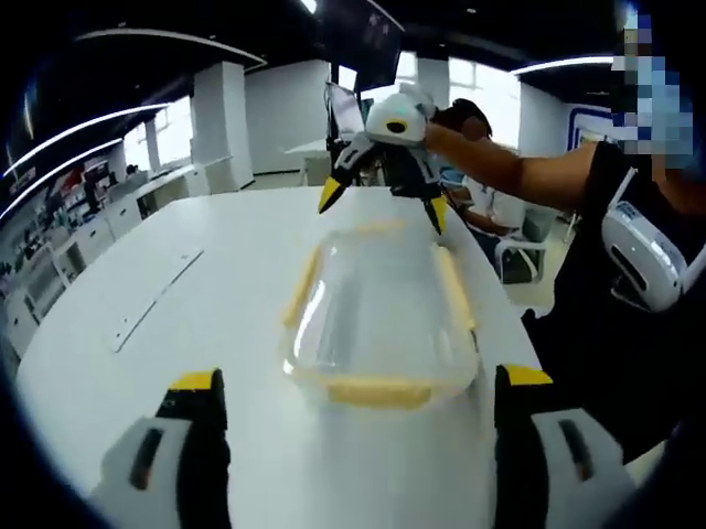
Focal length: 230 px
Distance of the spot at pixel (297, 412) from camera < 0.11 metres? No.
Figure out whether the spot at pixel (371, 274) or the spot at pixel (234, 366) is nearer the camera. The spot at pixel (234, 366).
Is the gap between the camera and the spot at pixel (357, 96) smaller than 3.3 metres? Yes.
How far away does the spot at pixel (257, 123) sit from the point where this was shot? No need to be exact. About 3.91 metres.
Tell me how far into the scene the spot at pixel (354, 439) sits, measured from the camera. No need to be exact. About 0.16 metres.
Determine the distance from the spot at pixel (357, 96) to the spot at pixel (297, 412). No need to be exact. About 1.84 metres.
So how far away from us is the spot at pixel (256, 130) in this picture? No need to be exact. About 3.99 metres.
Estimate the real-world distance between the spot at pixel (234, 366) and the spot at pixel (354, 439). No need to be exact. About 0.15 metres.
